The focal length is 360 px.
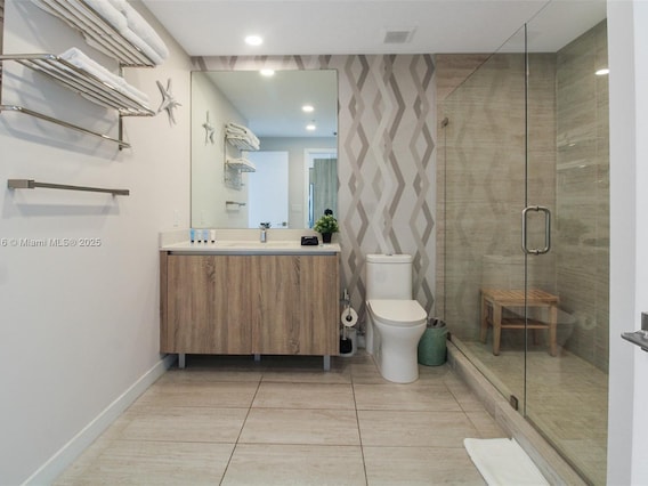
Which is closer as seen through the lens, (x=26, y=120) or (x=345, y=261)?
(x=26, y=120)

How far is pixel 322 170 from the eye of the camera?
297 centimetres

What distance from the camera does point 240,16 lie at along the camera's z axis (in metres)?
2.28

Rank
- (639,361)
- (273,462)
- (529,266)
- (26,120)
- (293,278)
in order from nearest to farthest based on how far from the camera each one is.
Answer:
1. (639,361)
2. (26,120)
3. (273,462)
4. (529,266)
5. (293,278)

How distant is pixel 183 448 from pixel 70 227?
3.66 ft

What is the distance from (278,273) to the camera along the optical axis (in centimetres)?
239

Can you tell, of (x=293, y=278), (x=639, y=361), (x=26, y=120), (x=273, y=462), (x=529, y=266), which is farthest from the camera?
(x=293, y=278)

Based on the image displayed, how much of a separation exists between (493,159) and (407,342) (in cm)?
137

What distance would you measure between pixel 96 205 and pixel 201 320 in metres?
1.03

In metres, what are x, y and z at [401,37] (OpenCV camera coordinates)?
(0.55, -1.47, 2.56)

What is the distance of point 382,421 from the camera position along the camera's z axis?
1896mm

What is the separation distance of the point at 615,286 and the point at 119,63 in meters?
2.27

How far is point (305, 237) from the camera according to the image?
8.98 ft

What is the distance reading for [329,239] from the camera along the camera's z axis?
114 inches

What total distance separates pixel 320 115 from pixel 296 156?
39 centimetres

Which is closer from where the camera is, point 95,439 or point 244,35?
point 95,439

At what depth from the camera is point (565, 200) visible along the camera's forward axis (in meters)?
1.90

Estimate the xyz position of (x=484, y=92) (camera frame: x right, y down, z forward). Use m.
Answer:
(1.14, -1.07, 2.56)

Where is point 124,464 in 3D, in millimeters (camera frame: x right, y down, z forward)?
(-863, 962, 1540)

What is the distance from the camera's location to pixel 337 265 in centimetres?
240

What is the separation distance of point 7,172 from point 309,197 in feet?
6.59

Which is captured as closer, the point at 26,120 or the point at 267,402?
the point at 26,120

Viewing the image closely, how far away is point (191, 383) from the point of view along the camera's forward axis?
2.30 meters
